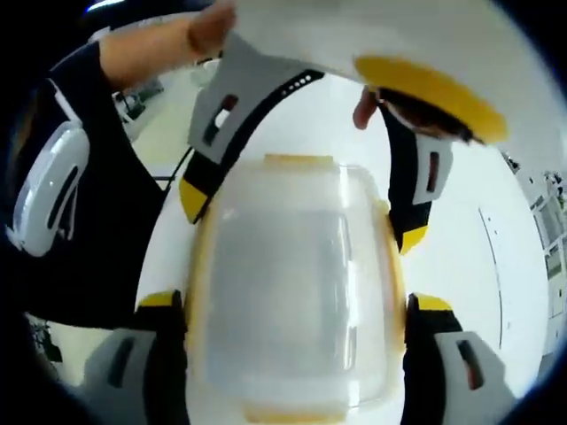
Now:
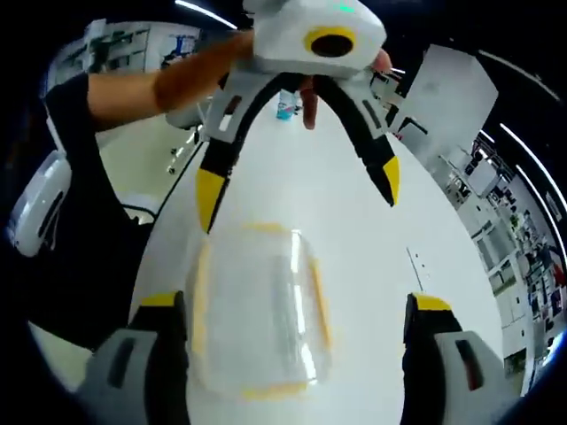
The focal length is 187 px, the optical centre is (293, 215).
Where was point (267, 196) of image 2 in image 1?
[313, 139]
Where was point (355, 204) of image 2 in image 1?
hidden
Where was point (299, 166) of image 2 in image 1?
[349, 109]
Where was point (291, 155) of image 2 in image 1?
[338, 99]
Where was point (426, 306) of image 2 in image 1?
on the gripper
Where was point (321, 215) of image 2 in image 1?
[382, 161]
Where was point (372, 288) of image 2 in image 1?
[448, 257]
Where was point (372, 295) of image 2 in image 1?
[448, 267]
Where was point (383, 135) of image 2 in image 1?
moved
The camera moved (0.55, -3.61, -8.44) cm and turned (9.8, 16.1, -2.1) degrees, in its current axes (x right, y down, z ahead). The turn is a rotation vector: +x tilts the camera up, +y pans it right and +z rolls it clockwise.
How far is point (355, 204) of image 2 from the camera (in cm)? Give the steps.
Same point in image 1: hidden, so can't triangulate
Depth ≈ 46.9 cm
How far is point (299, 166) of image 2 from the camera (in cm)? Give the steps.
Same point in image 1: (349, 109)
Lens distortion: too large to triangulate
Depth ≈ 51.3 cm
